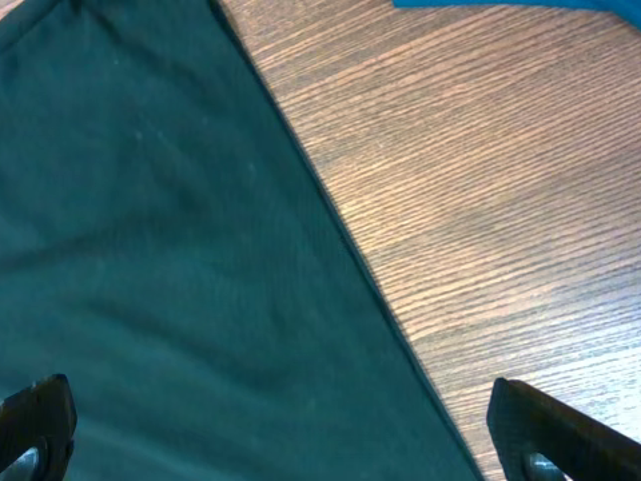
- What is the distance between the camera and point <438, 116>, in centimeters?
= 21
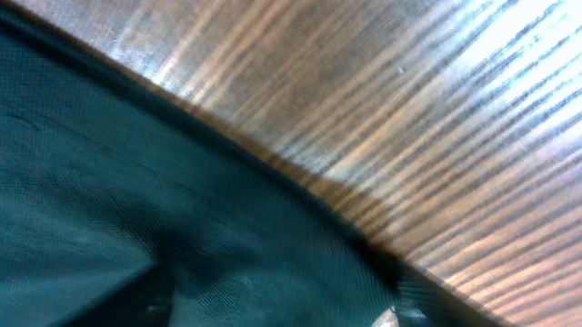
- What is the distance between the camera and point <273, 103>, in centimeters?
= 7
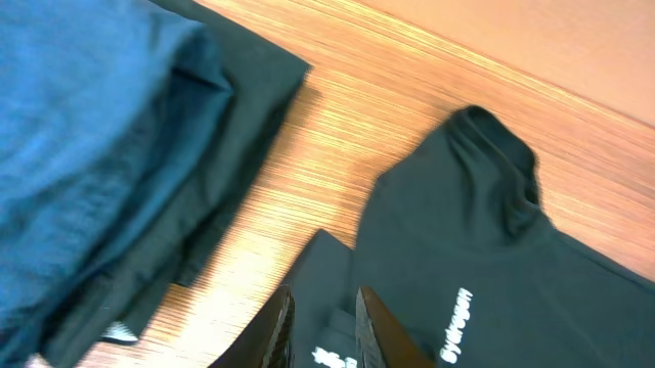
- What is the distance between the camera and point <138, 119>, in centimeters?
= 18
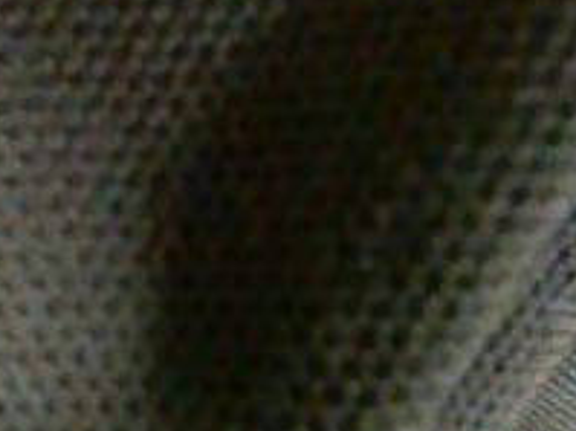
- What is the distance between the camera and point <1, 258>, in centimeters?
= 5
